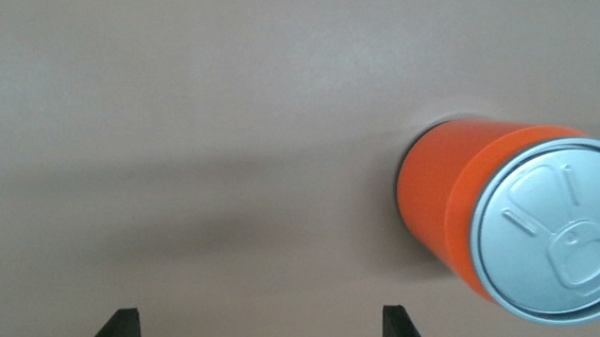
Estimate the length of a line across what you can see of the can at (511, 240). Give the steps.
Real size ~ 17.2 cm
Endpoints: (511, 123), (511, 312)
Size in the image = 312 - 123 = 189 px
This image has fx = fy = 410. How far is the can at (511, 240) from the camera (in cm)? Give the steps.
Distance = focal length * real size / size in the image = 410 * 17.2 / 189 = 37.3 cm
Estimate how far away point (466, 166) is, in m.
0.378
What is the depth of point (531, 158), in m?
0.340
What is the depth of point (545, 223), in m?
0.346
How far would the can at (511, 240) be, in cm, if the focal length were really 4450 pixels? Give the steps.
Distance = focal length * real size / size in the image = 4450 * 17.2 / 189 = 405.0 cm
